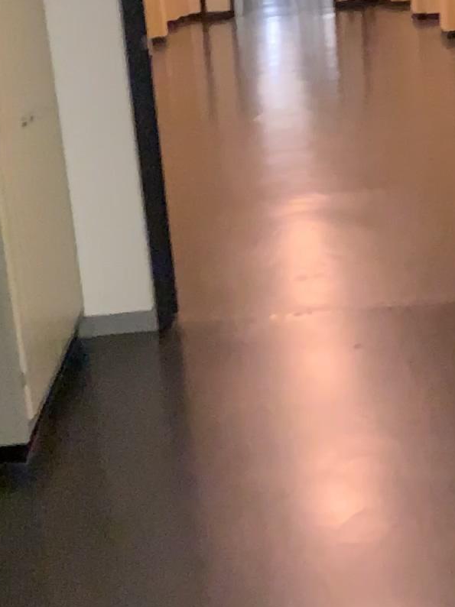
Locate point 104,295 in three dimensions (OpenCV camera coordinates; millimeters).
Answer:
(-465, -33, 4648)

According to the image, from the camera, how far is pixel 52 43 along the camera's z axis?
14.0ft

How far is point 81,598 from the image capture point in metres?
2.88

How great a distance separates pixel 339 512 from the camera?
3.15m

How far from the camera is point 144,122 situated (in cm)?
458

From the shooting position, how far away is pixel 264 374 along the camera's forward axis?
4.12 meters

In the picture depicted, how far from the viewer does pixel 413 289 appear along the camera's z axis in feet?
15.8

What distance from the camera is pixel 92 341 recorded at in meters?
4.62

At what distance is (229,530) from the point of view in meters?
3.13

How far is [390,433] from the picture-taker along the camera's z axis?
359 cm
